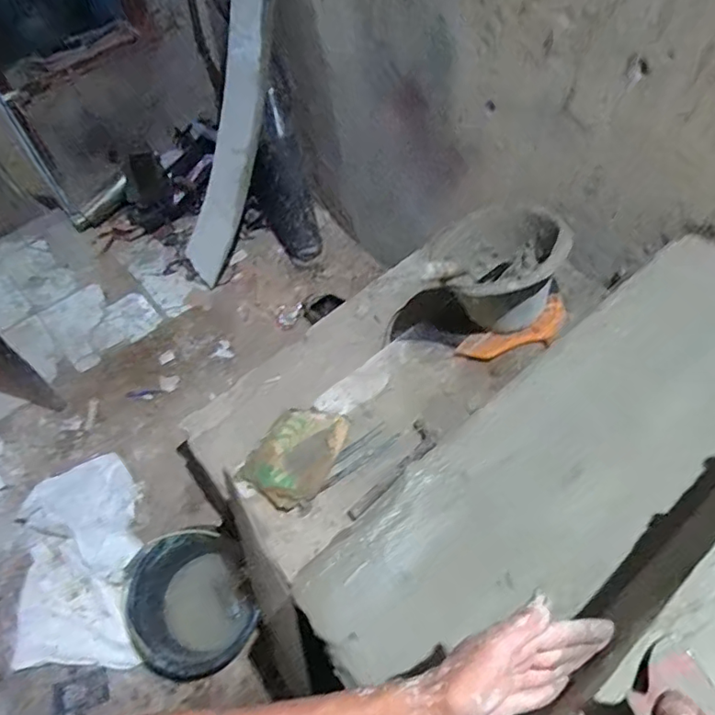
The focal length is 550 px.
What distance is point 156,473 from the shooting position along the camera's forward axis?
1.578 m

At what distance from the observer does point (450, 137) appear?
1.267 m

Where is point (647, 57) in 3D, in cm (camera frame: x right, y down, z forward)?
(44.2, -45.7, 84.5)

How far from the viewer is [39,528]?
1491 millimetres

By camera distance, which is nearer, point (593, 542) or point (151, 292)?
point (593, 542)

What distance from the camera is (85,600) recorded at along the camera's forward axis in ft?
4.510

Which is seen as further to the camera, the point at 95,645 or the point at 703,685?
the point at 95,645

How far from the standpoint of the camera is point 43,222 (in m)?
2.042

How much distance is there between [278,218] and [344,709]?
5.686 feet

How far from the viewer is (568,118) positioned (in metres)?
1.021

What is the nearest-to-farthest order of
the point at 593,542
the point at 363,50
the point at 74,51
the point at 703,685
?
1. the point at 703,685
2. the point at 593,542
3. the point at 363,50
4. the point at 74,51

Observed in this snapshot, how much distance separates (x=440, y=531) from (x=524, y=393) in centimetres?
23.7

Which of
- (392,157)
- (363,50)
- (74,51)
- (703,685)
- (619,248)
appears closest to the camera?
(703,685)

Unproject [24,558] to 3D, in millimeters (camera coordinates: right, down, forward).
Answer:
(-876, 528, 1457)

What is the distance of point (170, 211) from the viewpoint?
6.630 ft

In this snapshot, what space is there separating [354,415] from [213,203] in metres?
1.061

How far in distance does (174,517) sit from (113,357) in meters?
0.585

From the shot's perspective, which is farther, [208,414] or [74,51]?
[74,51]

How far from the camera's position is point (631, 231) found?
105.1 centimetres

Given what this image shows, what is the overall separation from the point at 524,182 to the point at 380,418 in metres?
0.596

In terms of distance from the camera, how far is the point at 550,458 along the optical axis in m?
0.763

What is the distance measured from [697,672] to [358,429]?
691 millimetres

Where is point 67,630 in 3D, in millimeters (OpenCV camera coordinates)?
(-695, 655, 1328)
